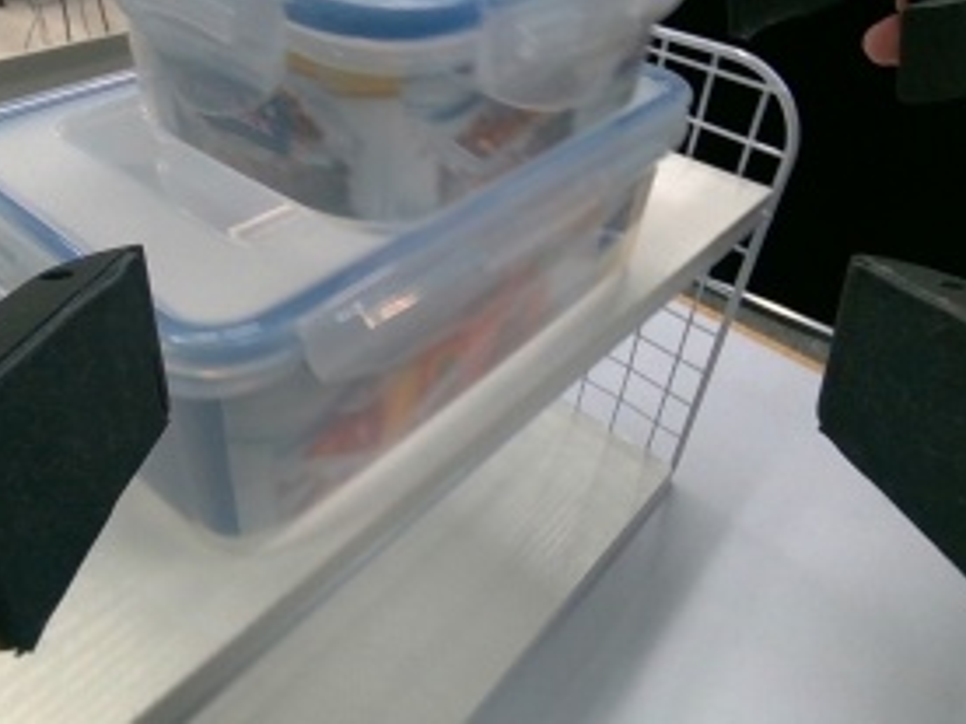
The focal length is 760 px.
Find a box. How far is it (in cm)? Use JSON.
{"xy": [393, 33], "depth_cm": 13.5}
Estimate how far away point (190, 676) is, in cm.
15.2
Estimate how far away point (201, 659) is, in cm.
15.4
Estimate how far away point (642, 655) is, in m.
0.371
